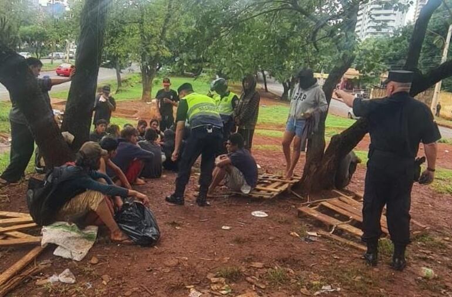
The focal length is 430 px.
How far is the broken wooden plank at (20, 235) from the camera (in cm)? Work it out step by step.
Edges: (3, 234), (33, 236)
Physical size ≈ 29.8 cm
Size in pixels = √((33 - 3)² + (236 - 234)²) = 30 px
Depth = focal length · physical size / size in pixels = 430 · 29.8 / 30 = 427.1 cm
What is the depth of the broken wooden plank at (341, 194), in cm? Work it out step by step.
Edges: (332, 190), (352, 198)
Physical size ≈ 33.0 cm
Size in pixels = √((352 - 332)² + (198 - 190)²) = 22 px
Depth = focal length · physical size / size in pixels = 430 · 33.0 / 22 = 645.0 cm
